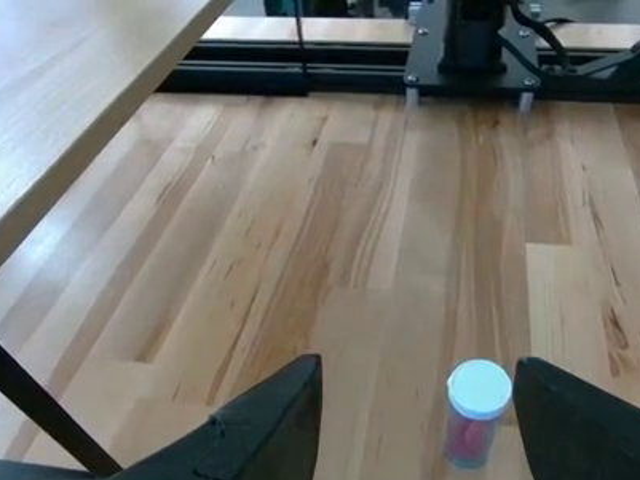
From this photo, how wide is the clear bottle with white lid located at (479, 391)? around 21 millimetres
